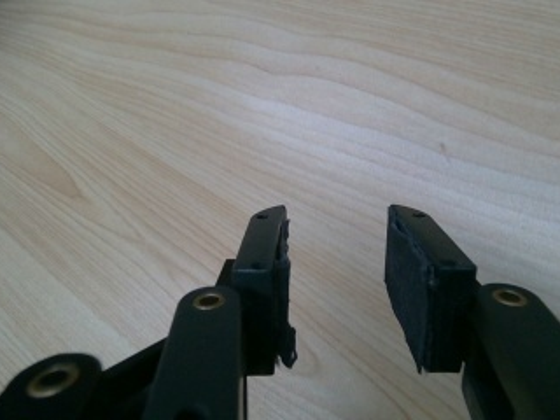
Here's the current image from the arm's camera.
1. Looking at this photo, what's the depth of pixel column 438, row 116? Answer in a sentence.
Along the camera's viewing axis, pixel column 438, row 116 is 162 mm out.
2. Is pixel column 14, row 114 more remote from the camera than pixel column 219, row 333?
yes
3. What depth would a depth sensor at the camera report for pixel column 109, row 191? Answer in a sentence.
From the lens, pixel column 109, row 191 is about 202 mm away.
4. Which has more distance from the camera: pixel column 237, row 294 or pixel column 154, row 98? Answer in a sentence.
Comparing how far pixel column 154, row 98 and pixel column 237, row 294 are from the camera, the farther is pixel column 154, row 98.
